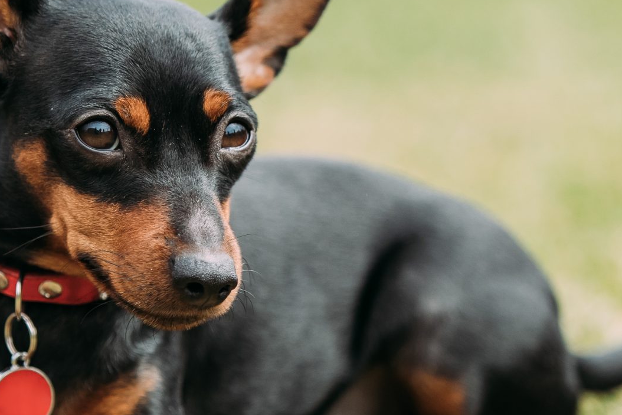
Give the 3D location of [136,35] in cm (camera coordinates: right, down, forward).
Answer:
(-40, -40, 294)

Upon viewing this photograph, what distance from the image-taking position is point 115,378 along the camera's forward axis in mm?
3094

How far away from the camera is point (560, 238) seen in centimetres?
657

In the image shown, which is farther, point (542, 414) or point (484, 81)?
point (484, 81)

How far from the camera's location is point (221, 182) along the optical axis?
118 inches

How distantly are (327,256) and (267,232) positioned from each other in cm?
25

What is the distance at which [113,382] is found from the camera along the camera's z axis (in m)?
3.09

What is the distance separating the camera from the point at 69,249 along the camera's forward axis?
2.84 meters

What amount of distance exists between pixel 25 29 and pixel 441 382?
1664 mm

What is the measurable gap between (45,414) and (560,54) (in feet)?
27.7

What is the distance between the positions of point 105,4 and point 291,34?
612 mm

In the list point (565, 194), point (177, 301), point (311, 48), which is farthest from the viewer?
point (311, 48)

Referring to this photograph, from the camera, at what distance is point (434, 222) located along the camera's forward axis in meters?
4.12

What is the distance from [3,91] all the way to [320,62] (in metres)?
7.36

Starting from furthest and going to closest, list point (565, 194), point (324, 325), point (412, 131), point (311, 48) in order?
1. point (311, 48)
2. point (412, 131)
3. point (565, 194)
4. point (324, 325)

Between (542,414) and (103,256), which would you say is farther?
(542,414)

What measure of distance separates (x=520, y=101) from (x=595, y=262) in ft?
11.6

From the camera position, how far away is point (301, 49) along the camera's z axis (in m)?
10.6

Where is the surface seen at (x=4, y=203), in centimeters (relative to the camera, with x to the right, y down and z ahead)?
(-71, -1, 295)

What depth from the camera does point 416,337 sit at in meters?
3.90

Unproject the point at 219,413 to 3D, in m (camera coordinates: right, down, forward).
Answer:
(-0.26, 0.58, 3.63)

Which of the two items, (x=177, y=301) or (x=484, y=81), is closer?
(x=177, y=301)

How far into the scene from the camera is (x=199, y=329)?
11.6 ft
